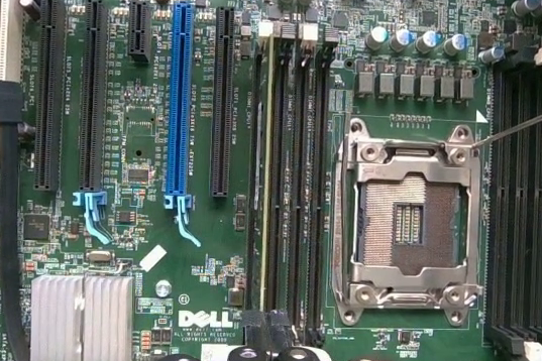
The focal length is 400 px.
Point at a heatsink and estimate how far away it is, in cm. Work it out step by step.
Pixel: (84, 334)
Edges: (32, 322), (132, 324)
Apparent size = √((132 − 32)² + (324 − 322)²) = 100 px
Real size ≈ 4.5 cm
Depth = focal length × real size / apparent size = 400 × 4.5 / 100 = 18.0 cm
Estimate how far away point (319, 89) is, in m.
0.197
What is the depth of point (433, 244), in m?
0.200
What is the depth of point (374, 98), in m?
0.201
